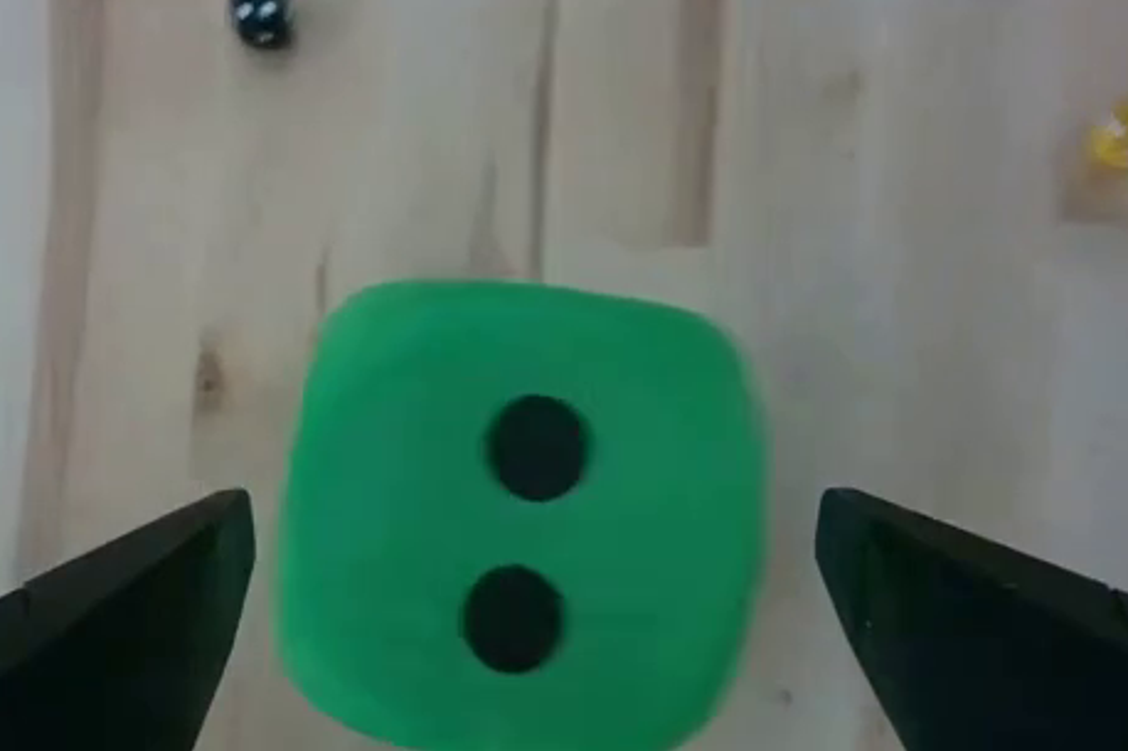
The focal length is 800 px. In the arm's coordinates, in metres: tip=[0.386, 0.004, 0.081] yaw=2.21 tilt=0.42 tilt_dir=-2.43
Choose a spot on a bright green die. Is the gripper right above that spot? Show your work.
Bright green die: at (523, 520)
Going straight down, the gripper lands at: (536, 507)
Error right in the picture ≈ -0.002 m
Error up in the picture ≈ -0.002 m
Picture right, in the arm's axes = (cos(yaw), sin(yaw)) = (cos(2.21), sin(2.21)) = (-0.597, 0.803)
Picture up, in the arm's axes = (-sin(yaw), cos(yaw)) = (-0.803, -0.597)
Move = error right × picture right + error up × picture up = -0.002 × (-0.597, 0.803) + (-0.002) × (-0.803, -0.597) = (0.003, 0.000) m
Target = tip + move = (0.386, 0.004) + (0.003, 0.000) = (0.389, 0.004) m
Distance to move = √(0.003² + 0.000²) = 0.003 m
Lined up (within 0.02 m)? 0.003 < 0.02, so yes
